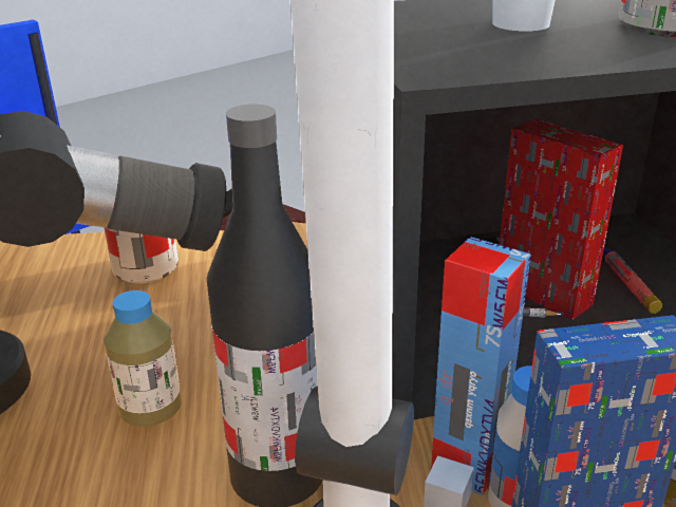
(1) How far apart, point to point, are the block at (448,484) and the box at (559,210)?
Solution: Approximately 295 millimeters.
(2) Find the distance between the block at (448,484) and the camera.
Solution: Approximately 556 millimeters.
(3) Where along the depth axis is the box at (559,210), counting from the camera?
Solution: Approximately 716 millimeters.
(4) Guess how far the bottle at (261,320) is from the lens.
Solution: Approximately 488 millimeters.
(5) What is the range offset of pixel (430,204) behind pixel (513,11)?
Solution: Approximately 237 millimeters.
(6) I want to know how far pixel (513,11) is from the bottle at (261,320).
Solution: Approximately 349 millimeters.
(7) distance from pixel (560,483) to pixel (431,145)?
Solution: Approximately 445 millimeters.
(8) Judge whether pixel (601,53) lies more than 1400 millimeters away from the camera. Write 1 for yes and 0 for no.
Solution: 0
